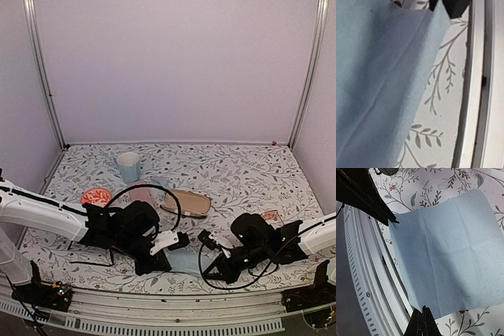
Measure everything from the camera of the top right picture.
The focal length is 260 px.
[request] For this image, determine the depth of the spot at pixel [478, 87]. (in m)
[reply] 0.174 metres
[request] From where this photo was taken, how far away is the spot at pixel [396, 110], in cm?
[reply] 12.5 centimetres
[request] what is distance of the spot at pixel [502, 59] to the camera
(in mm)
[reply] 186 millimetres
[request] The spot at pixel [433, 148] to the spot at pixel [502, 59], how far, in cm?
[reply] 8.4 centimetres
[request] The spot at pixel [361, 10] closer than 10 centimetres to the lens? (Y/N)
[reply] N
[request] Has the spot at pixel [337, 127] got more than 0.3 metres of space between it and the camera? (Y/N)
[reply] N
